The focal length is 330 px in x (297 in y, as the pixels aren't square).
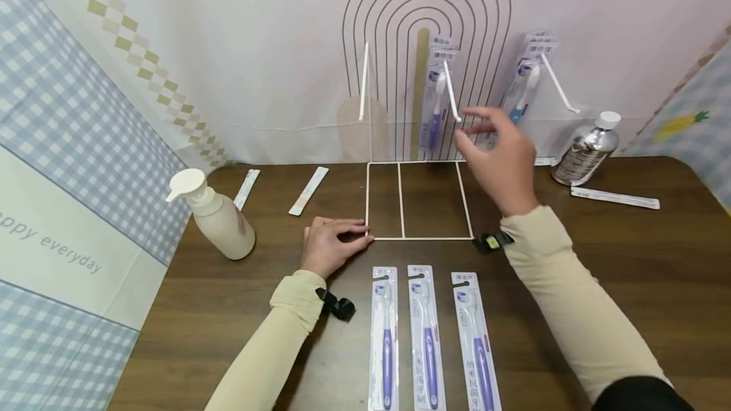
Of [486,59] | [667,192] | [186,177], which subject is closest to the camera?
[186,177]

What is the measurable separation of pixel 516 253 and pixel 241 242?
431mm

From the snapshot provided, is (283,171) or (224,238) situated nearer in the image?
(224,238)

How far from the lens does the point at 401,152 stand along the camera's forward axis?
2.313 ft

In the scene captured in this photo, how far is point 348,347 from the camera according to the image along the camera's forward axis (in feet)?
1.65

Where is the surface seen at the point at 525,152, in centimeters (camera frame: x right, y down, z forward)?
(19.2, -7.1, 40.3)

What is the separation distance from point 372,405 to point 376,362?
0.188ft

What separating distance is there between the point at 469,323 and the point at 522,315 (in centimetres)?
8.1

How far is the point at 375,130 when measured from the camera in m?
0.66

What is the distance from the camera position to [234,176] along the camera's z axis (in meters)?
0.73

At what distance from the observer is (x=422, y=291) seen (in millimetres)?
540

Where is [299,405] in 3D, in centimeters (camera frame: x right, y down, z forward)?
(-9.2, 30.8, 46.4)

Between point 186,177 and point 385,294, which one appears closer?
point 186,177

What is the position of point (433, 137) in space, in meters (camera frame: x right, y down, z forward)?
(0.120, -0.133, 0.587)

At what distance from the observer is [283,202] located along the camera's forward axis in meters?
0.67

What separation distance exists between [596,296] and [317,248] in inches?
14.67

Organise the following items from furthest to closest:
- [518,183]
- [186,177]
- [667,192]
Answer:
[667,192] → [186,177] → [518,183]

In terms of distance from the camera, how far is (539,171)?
26.43 inches

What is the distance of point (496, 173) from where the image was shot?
0.41m

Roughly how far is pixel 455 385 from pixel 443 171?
0.43 metres

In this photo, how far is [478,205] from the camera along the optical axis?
64.0 cm

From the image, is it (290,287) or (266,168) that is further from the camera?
(266,168)

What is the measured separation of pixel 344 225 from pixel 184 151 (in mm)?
370
